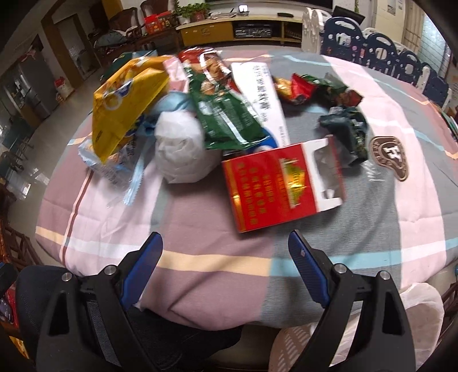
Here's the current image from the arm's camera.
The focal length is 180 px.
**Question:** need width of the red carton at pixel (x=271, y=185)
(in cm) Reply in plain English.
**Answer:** It measures about 5.6 centimeters.

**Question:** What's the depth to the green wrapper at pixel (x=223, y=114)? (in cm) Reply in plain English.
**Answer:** About 13.6 centimeters from the camera.

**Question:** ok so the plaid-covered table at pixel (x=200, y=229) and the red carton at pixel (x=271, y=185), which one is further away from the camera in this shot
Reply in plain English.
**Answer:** The plaid-covered table is farther.

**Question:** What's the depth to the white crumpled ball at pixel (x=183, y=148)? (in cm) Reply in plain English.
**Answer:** The white crumpled ball at pixel (x=183, y=148) sits about 13.4 centimeters away.

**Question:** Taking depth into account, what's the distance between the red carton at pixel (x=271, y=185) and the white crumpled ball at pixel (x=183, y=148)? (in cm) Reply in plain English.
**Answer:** It's about 7.4 centimeters.

